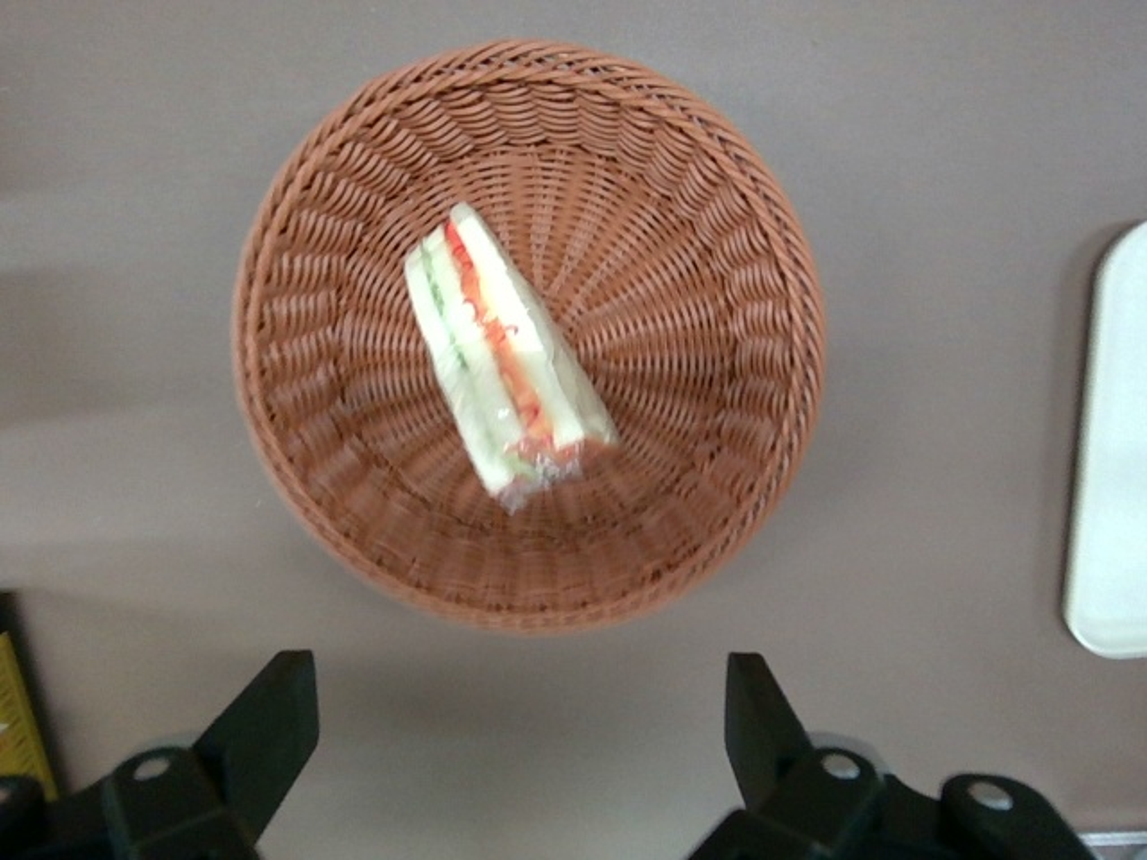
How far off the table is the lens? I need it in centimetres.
39.4 centimetres
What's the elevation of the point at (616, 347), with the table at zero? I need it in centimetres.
1.7 centimetres
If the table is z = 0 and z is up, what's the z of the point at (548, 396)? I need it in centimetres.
11.8 centimetres
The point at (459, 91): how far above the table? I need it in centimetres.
5.1 centimetres
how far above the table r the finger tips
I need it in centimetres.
25.2 centimetres
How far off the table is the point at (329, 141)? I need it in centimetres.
5.7 centimetres
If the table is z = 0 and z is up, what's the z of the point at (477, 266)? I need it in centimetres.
6.7 centimetres
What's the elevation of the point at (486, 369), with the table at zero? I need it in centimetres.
10.2 centimetres
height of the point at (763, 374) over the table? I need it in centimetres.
3.4 centimetres
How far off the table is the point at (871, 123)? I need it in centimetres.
0.0 centimetres
